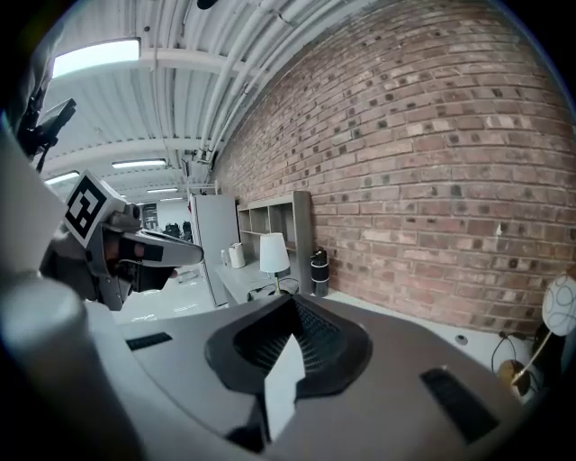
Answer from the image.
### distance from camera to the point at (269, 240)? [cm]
64.4 cm.

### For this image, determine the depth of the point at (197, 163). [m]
2.547 m.

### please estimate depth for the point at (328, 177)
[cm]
66.2 cm.

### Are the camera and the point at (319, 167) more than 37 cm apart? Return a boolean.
True

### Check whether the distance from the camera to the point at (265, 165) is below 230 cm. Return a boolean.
True

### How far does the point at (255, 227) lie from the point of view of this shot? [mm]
1139 mm.

